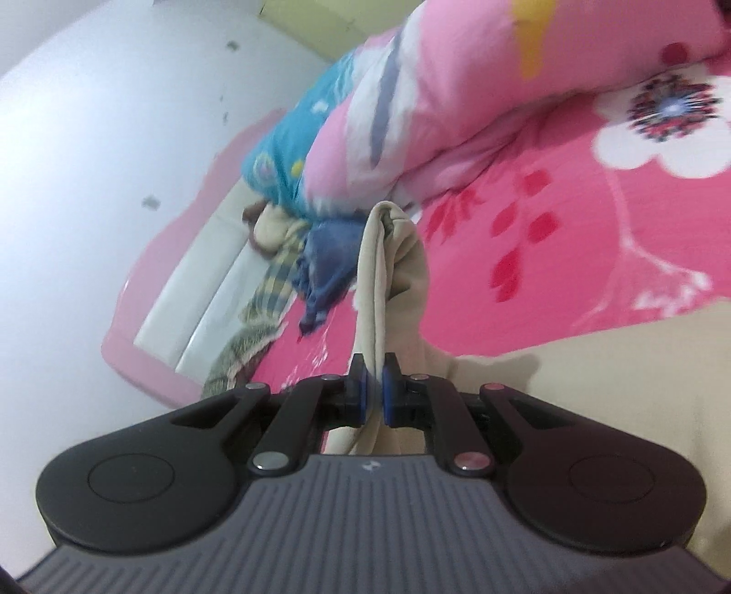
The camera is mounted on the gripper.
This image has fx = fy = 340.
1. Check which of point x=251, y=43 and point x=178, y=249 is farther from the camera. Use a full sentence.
Comparing point x=178, y=249 and point x=251, y=43, the more distant object is point x=251, y=43.
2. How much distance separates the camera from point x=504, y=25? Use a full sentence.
In this image, the depth of point x=504, y=25 is roughly 28.1 cm.
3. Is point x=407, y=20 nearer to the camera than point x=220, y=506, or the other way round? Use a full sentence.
Between point x=220, y=506 and point x=407, y=20, the one that comes first in depth is point x=220, y=506.
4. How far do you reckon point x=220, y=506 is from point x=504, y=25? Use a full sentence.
The segment joining point x=220, y=506 and point x=504, y=25 has a length of 44.3 cm.
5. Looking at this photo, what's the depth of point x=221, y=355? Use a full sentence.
The camera is separated from point x=221, y=355 by 98.2 cm.
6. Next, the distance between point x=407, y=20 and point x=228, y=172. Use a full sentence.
The distance from point x=407, y=20 to point x=228, y=172 is 123.5 cm.
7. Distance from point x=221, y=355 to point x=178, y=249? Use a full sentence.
The direct distance between point x=178, y=249 and point x=221, y=355 works out to 54.8 cm.
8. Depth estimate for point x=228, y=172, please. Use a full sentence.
Point x=228, y=172 appears at a camera distance of 142.5 cm.
